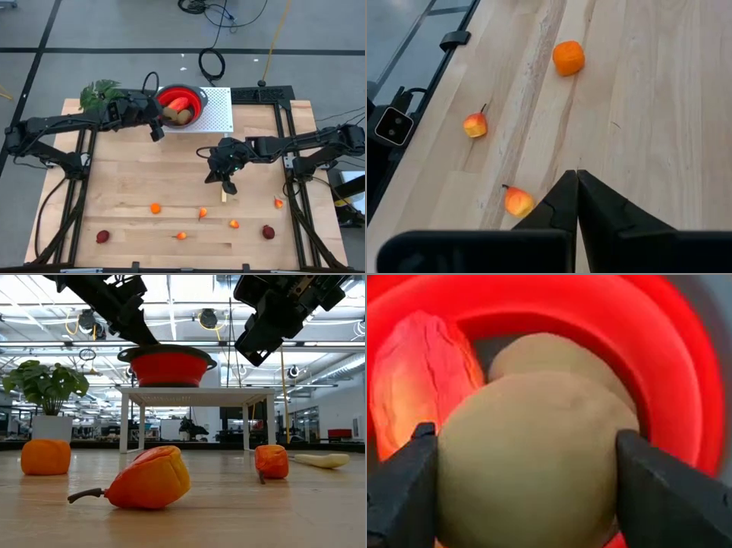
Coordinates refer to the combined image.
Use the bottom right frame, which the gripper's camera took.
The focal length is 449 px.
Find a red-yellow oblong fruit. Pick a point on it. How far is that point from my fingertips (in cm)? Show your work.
Where the fingertips would meet: at (526, 447), depth ≈ 11.0 cm
Red-yellow oblong fruit: at (424, 376), depth ≈ 18.9 cm
Forward = object depth - fingertip depth = 18.9 - 11.0 = 7.9 cm
Right of the fingertips ≈ -3.6 cm
Down from the fingertips ≈ -1.6 cm
Total distance = sqrt(forward^2 + right^2 + down^2) = sqrt(7.9^2 + (-3.6)^2 + (-1.6)^2) = 8.8 cm
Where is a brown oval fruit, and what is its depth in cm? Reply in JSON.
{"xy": [526, 467], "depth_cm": 9.2}
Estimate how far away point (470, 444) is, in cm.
9.6
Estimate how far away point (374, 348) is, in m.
0.225
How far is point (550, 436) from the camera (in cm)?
9.5
